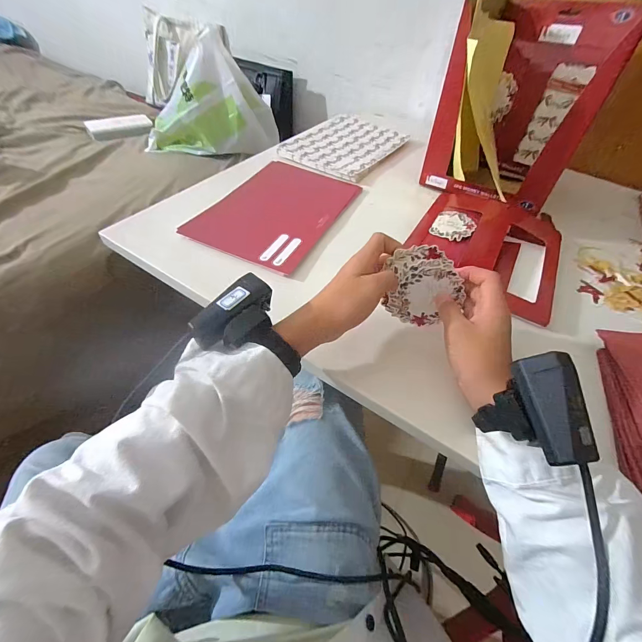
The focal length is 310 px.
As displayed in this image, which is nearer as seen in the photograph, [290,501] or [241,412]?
[241,412]

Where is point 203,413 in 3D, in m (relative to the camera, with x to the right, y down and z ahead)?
(-0.077, 0.060, 0.203)

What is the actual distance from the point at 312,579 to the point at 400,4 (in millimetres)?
1024

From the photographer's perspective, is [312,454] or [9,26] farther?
[9,26]

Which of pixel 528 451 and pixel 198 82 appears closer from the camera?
pixel 528 451

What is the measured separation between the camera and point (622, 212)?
1.922ft

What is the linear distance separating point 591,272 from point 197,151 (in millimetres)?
880

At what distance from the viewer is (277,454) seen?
1.206ft

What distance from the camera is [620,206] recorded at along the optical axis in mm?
584

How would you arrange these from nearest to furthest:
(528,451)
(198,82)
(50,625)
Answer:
1. (50,625)
2. (528,451)
3. (198,82)

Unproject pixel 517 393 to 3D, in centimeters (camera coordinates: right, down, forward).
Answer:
(13.9, 5.2, 22.1)

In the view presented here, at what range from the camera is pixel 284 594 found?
0.918 ft

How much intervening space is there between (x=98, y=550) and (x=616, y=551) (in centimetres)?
29.0

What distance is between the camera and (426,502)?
2.363ft

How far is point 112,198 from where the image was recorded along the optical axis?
26.58 inches

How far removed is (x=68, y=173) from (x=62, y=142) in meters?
0.224

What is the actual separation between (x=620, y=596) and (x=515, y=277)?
0.333 metres

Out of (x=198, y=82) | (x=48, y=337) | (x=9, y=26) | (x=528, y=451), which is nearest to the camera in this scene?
(x=528, y=451)

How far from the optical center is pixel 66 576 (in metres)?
0.147

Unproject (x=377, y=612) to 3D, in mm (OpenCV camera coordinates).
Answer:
(54, 283, 303)

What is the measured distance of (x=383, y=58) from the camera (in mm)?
755

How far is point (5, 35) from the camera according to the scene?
1.320 meters

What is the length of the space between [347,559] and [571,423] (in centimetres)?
24.4
